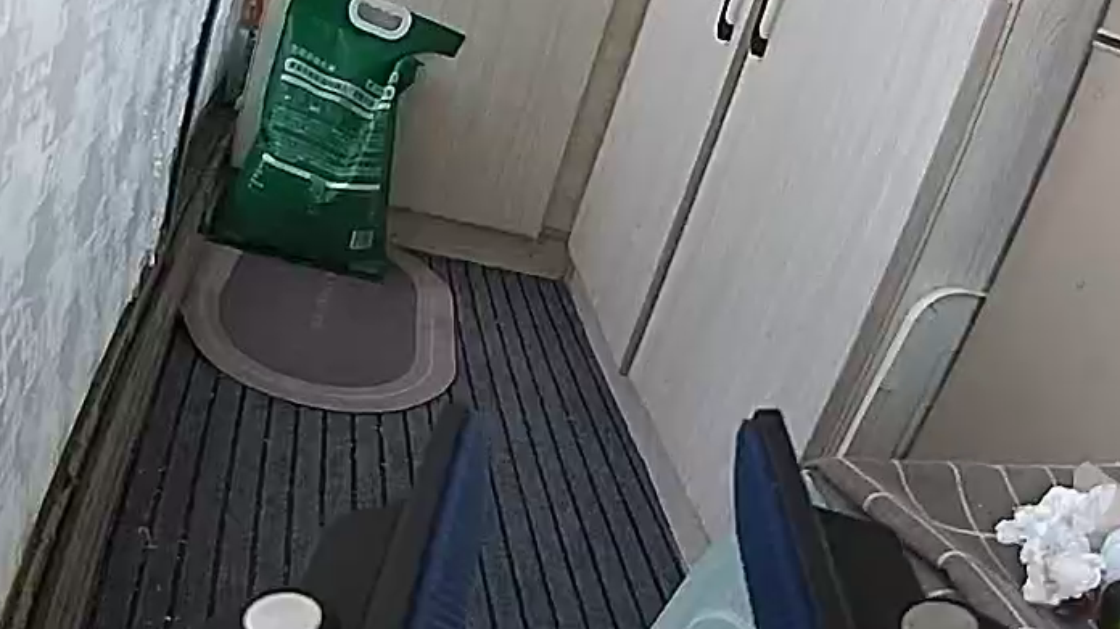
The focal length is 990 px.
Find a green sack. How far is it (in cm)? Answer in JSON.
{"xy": [301, 197], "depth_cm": 137.7}
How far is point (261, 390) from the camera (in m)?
1.070
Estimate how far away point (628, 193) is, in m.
1.423
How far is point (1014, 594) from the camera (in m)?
0.310
